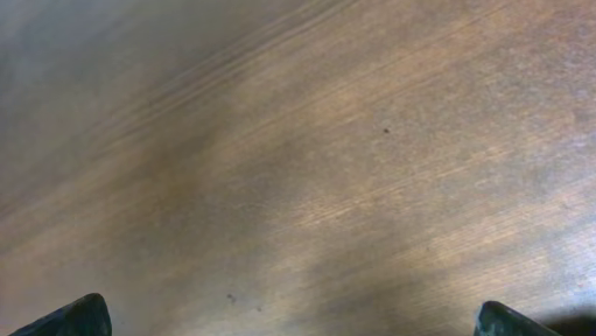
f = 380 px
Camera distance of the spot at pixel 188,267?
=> 389 millimeters
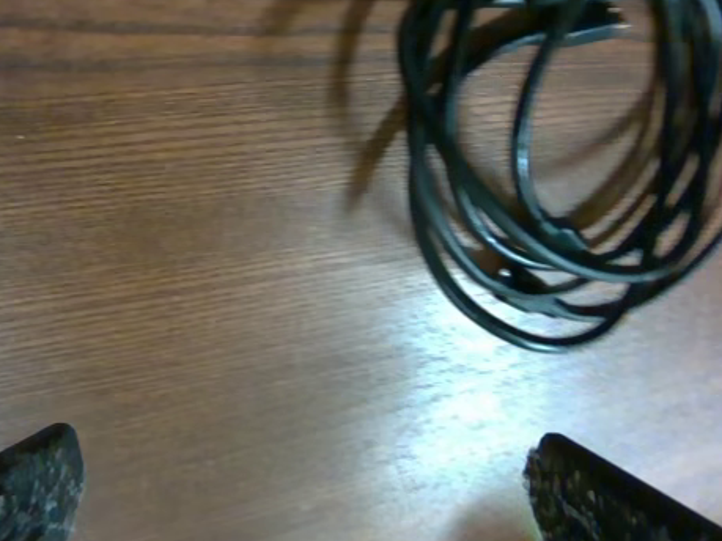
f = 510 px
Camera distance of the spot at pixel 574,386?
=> 257 millimeters
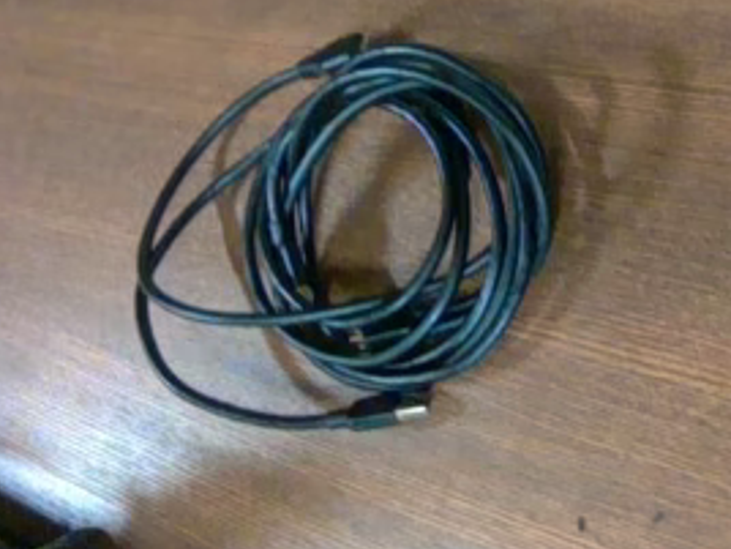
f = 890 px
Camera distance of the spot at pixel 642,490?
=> 288 millimeters
